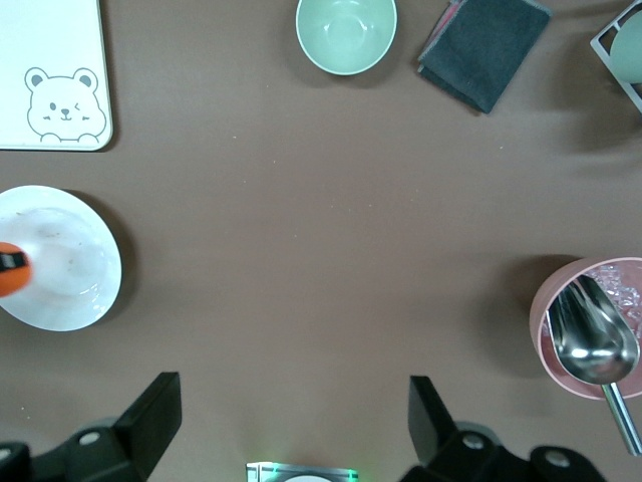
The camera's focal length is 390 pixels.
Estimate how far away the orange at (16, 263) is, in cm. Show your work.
Actual size ≈ 6.4 cm
Edge pixels: (16, 246), (16, 291)
Size in the image = 291 - 246 = 45 px
Distance = focal length * actual size / size in the image = 390 * 6.4 / 45 = 55.5 cm
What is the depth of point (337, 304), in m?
0.599
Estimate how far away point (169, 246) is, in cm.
59.2
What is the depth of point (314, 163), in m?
0.551
